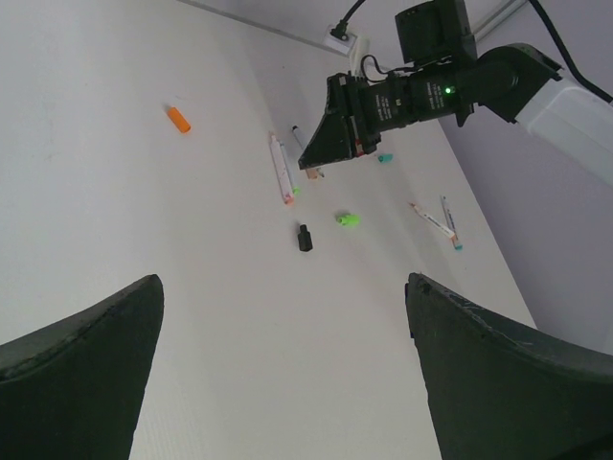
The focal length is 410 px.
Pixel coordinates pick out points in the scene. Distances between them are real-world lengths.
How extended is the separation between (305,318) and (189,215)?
17.5 cm

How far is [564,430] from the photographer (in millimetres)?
66

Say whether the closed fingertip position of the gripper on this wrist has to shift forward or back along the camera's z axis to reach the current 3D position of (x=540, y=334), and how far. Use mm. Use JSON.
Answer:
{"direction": "back", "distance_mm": 58}

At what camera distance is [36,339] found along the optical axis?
0.278 ft

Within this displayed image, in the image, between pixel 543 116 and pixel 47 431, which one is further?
pixel 543 116

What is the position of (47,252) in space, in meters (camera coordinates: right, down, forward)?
(-0.217, 0.019, 0.332)

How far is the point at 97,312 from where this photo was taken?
4.01 inches

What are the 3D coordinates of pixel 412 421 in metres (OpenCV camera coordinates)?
(0.130, 0.236, 0.511)

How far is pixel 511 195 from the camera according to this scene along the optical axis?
2.949 ft

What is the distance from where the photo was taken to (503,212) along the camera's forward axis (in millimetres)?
913

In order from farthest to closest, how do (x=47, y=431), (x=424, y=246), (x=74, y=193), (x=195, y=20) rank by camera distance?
(x=424, y=246), (x=195, y=20), (x=74, y=193), (x=47, y=431)

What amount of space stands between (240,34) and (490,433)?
0.66m

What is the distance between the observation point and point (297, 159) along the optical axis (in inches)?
23.06

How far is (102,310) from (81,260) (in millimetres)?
282

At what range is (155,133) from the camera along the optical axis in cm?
45.1

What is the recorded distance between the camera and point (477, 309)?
0.11m

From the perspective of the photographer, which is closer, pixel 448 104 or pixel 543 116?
pixel 543 116

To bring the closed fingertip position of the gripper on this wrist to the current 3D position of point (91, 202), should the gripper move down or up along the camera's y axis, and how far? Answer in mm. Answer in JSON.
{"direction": "up", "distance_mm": 44}

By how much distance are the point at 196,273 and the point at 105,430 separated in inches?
12.50

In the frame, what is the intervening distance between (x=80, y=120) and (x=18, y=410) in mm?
404

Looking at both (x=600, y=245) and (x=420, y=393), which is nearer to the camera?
(x=420, y=393)

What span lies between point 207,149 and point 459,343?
0.43 meters

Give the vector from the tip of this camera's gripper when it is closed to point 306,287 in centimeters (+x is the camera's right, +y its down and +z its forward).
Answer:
(0.7, 5.1, 34.5)

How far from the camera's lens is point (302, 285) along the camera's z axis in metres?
0.49

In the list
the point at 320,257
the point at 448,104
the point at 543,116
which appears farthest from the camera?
the point at 320,257

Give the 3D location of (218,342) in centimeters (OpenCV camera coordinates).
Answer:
(-8.5, 10.9, 39.5)

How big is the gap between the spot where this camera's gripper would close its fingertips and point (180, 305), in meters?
0.27
